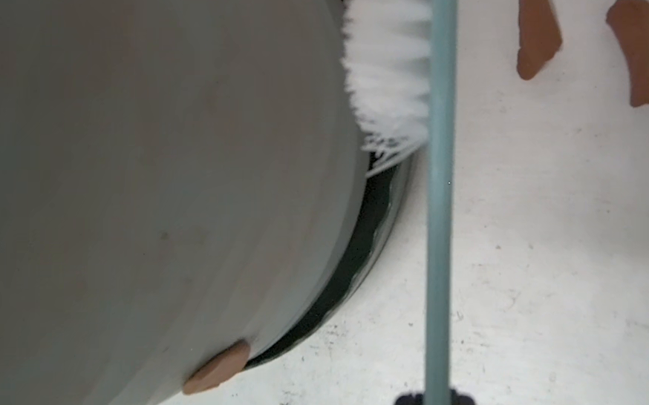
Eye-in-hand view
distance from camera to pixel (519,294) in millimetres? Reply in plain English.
It's about 193 mm away.
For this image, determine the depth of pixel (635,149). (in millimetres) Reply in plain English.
167 mm or so.
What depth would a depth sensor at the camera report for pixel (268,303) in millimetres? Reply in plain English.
It's roughly 175 mm from the lens.
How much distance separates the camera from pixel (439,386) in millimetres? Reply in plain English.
78 mm, roughly.
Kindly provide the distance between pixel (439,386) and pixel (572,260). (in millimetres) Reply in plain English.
The distance is about 129 mm.
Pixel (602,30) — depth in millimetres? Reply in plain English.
The depth is 171 mm.
